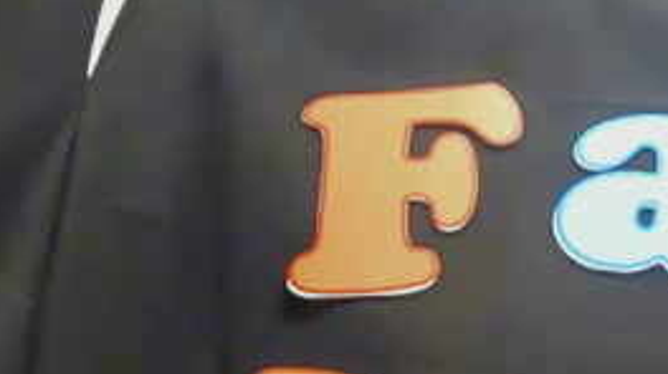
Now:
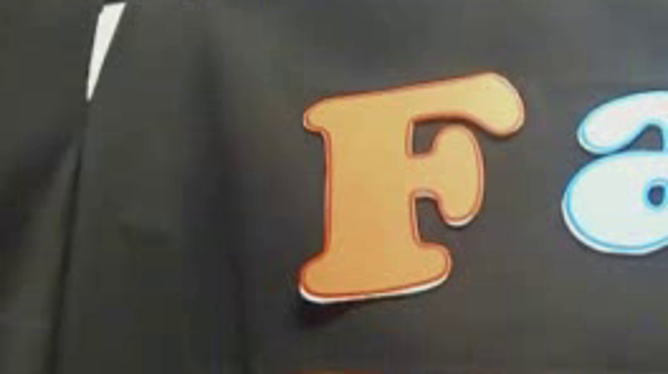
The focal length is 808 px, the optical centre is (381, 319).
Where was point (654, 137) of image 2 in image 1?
[647, 159]
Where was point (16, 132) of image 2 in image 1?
[15, 105]
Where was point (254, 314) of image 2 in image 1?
[239, 305]
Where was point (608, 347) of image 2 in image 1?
[588, 362]
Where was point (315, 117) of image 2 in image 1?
[314, 113]
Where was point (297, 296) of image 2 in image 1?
[284, 290]
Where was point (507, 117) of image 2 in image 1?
[505, 128]
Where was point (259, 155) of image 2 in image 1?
[255, 146]
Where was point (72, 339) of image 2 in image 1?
[54, 318]
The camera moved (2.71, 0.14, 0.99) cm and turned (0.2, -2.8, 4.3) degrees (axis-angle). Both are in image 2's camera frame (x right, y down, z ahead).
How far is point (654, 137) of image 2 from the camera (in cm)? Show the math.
Match in image 1: (647, 159)
Lens distortion: too large to triangulate
Depth ≈ 89.2 cm
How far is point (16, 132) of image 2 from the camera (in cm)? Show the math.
Match in image 1: (15, 105)
Lens distortion: too large to triangulate
Depth ≈ 95.1 cm
